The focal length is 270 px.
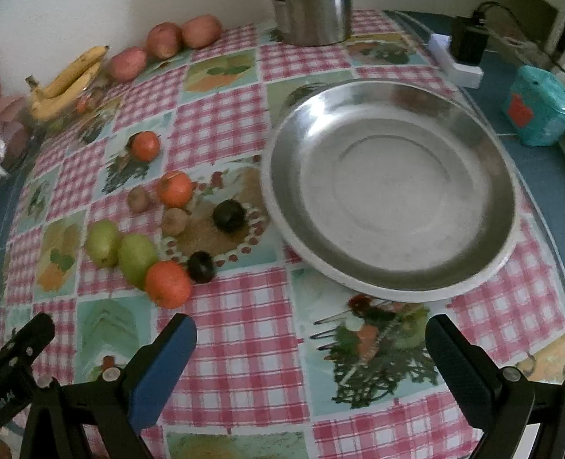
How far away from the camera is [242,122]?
11.62 inches

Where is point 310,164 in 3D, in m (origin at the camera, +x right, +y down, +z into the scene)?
(0.026, -0.062, 0.251)

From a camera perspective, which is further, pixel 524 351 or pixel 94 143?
pixel 94 143

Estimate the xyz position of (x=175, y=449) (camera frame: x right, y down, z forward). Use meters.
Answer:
(-0.095, 0.178, 0.156)

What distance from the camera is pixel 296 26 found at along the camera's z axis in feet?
1.082

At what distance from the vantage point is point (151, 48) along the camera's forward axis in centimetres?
39.6

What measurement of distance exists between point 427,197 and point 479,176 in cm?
6.6

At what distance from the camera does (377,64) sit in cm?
31.1

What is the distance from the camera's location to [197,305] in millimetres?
215

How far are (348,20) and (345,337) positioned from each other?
0.441m

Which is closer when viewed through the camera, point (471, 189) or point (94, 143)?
point (471, 189)

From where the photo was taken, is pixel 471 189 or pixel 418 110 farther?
pixel 418 110

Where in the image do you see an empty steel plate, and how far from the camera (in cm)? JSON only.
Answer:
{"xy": [457, 120], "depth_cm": 22.7}

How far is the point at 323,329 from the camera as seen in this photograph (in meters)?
0.189

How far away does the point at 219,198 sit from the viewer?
25.6cm

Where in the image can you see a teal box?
(541, 111)

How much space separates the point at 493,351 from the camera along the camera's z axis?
0.149 m

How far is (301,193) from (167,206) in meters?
0.129

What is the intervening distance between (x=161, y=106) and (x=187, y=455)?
1.380ft
